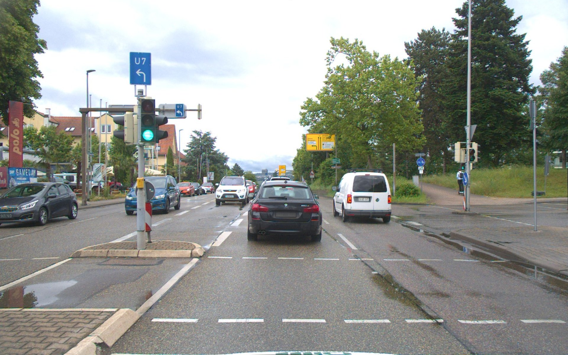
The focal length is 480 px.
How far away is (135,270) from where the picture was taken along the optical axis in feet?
26.0

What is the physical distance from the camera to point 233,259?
29.6ft

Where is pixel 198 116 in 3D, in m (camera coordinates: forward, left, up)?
(29.33, 5.53, 3.42)

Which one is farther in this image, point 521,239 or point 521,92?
point 521,92

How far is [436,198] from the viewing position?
34.7 m

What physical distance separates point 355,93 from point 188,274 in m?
35.8

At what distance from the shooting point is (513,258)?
1017 cm

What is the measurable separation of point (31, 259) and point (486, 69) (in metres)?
47.9

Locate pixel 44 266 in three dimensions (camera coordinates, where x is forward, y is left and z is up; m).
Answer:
(8.26, 4.22, -1.52)

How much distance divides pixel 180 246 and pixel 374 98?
123 feet

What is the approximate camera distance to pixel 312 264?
865 cm

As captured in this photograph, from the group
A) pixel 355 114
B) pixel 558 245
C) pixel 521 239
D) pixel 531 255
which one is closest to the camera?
pixel 531 255

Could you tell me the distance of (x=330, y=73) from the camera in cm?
4445

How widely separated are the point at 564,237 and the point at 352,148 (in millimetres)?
42026

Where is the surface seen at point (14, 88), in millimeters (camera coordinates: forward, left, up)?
(29585, 16956, 5100)

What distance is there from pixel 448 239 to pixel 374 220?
5508 millimetres

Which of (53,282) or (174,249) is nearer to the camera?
(53,282)

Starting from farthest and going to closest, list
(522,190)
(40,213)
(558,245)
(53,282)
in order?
(522,190), (40,213), (558,245), (53,282)

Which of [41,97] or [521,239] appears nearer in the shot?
[521,239]

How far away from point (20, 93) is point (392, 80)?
1157 inches

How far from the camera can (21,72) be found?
27306 millimetres

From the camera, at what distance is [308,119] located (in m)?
46.2

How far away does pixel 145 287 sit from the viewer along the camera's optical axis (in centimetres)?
680
